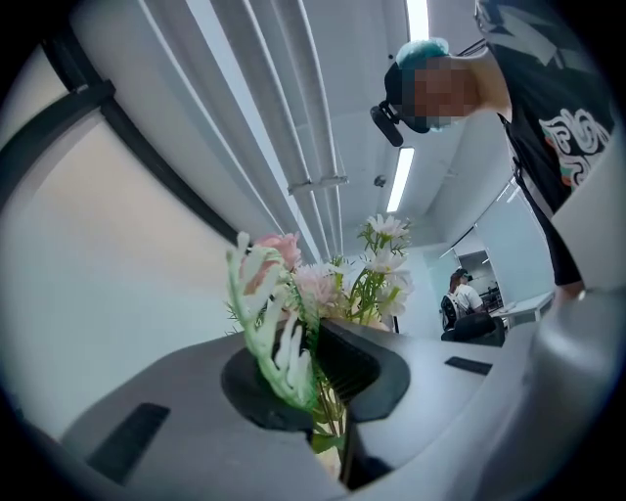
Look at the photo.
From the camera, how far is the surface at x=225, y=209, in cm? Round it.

Somewhere near 89 cm.

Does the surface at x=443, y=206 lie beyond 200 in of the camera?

No.

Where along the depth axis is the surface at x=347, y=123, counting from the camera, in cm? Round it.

Around 168 cm.

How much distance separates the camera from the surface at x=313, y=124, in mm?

Somewhere near 641 mm.

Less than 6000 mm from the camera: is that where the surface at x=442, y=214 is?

Yes.

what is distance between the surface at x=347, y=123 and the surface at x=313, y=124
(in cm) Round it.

approx 158 cm

